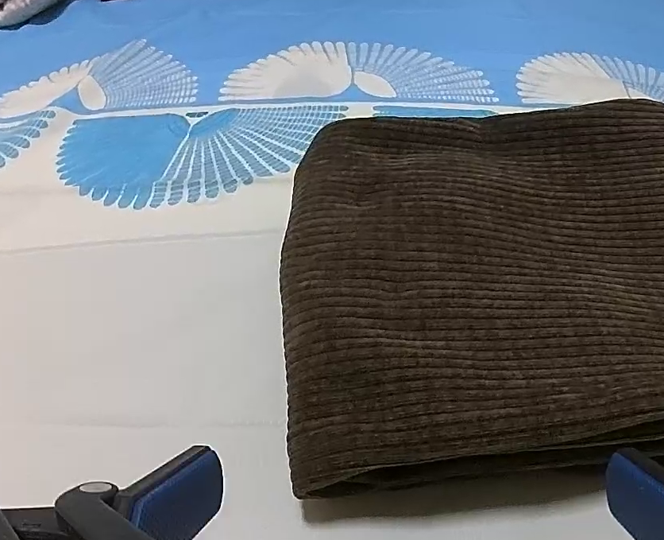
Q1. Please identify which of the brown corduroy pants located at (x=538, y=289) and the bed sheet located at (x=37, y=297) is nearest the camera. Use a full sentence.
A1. Of the brown corduroy pants located at (x=538, y=289) and the bed sheet located at (x=37, y=297), the camera is closer to the brown corduroy pants.

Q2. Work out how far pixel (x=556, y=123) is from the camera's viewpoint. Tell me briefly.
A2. Pixel (x=556, y=123) is at a depth of 37 cm.

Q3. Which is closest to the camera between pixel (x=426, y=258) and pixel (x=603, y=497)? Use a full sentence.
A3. Checking pixel (x=426, y=258) against pixel (x=603, y=497), the one with less depth is pixel (x=603, y=497).

